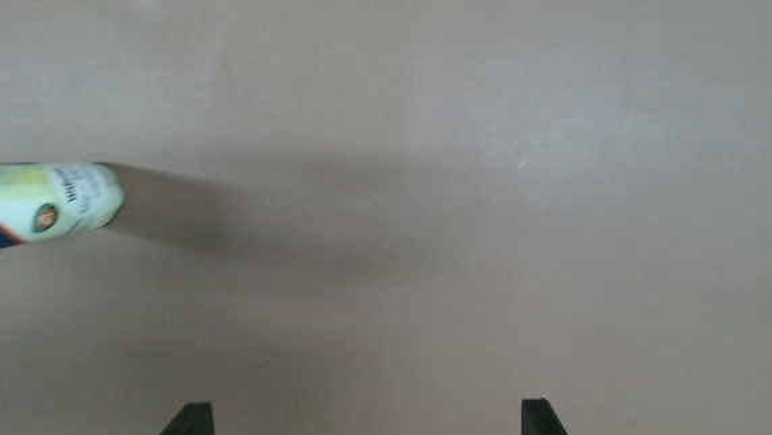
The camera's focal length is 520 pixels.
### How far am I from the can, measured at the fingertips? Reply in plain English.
That's about 412 millimeters.

